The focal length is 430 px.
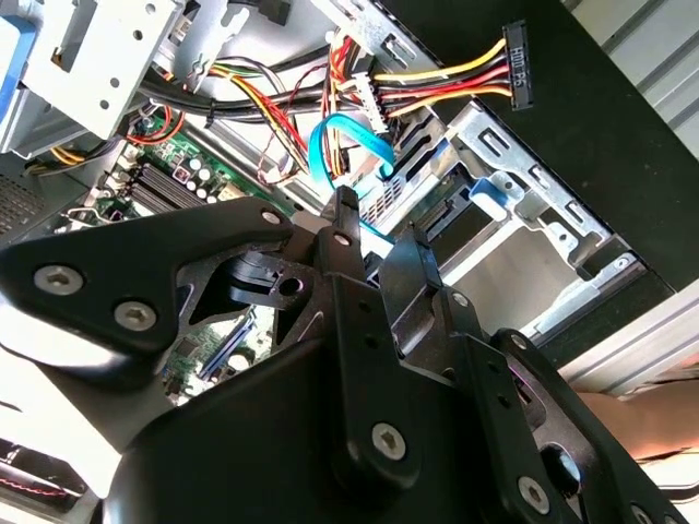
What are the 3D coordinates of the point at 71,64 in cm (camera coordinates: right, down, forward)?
(-10.3, -7.2, 15.9)

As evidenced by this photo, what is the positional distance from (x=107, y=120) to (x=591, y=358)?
1.503 feet

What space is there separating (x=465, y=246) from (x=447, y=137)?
0.188 feet

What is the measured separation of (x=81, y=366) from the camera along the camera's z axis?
0.209 feet

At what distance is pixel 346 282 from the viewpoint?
0.317ft

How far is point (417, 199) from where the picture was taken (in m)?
0.194

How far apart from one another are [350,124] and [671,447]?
47.5 cm

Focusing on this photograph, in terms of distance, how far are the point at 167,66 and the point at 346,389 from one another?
252 mm

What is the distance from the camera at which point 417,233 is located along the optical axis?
155 millimetres

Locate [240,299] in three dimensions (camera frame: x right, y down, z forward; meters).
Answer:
(-0.027, 0.010, 0.108)

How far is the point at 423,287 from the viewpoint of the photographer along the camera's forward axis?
12.8cm

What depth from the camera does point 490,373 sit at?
92 mm

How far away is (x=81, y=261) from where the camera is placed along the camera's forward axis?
71 mm

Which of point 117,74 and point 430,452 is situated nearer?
point 430,452

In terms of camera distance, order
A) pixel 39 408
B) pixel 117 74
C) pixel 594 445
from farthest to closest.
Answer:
pixel 117 74, pixel 594 445, pixel 39 408

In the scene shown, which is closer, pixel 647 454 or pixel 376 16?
pixel 376 16

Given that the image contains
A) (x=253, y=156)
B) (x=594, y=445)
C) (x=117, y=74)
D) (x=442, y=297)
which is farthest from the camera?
(x=253, y=156)

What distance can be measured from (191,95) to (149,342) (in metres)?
0.233

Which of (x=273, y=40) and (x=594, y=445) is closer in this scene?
(x=594, y=445)

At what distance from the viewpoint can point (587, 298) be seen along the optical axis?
0.191 m

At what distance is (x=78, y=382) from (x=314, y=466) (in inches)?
1.48

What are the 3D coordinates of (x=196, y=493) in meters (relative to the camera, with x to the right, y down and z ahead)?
(-0.019, 0.029, 0.052)

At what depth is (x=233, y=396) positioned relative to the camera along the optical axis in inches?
2.59
